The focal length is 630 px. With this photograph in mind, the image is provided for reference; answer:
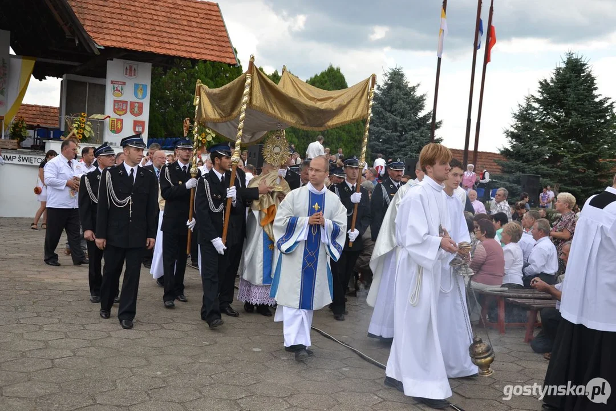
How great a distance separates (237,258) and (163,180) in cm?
137

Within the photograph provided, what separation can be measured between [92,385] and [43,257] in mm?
6492

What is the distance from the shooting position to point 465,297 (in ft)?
19.1

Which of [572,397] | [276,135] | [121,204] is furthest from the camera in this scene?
[276,135]

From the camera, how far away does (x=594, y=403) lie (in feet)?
14.9

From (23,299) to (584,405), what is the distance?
20.3 ft

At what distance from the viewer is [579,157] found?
978 inches

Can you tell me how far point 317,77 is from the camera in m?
45.9

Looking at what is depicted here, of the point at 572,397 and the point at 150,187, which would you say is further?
the point at 150,187

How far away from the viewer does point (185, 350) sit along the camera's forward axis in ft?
19.6

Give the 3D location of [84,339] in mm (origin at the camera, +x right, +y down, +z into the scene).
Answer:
(-2160, 1294, 6117)

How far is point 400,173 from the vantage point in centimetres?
889

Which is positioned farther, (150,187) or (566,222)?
(566,222)

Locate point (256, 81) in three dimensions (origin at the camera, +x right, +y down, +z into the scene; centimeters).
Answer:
(-59, -145, 737)

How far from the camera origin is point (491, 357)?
5.24 metres

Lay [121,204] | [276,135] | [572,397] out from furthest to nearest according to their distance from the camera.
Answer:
[276,135], [121,204], [572,397]

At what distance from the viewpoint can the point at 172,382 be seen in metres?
5.06

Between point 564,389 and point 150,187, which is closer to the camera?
point 564,389

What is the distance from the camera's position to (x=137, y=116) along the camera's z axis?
18.7 m

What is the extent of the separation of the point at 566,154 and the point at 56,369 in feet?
77.0

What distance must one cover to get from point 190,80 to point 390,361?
2335 centimetres

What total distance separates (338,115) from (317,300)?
277cm

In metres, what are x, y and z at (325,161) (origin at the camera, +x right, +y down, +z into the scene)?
(0.17, -0.44, 6.27)
